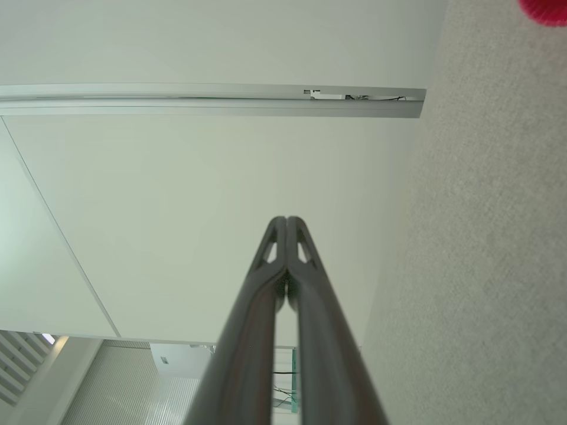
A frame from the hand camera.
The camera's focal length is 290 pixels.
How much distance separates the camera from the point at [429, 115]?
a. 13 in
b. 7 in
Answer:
a.
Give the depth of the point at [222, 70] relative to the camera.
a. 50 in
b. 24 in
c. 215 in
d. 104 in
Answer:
b.
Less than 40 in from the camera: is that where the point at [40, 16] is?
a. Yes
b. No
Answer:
a.
